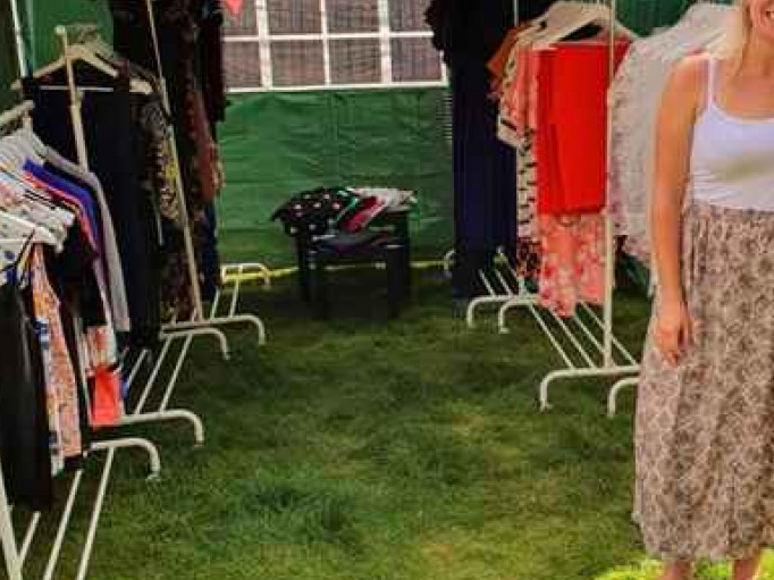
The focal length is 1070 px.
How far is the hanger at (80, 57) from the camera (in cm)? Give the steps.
Edge pixels: (34, 72), (127, 72)
Physical size ≈ 32.2 cm
Apparent size = 127 - 34 = 93 px
Depth = focal length * physical size / apparent size = 1070 * 32.2 / 93 = 370.5 cm
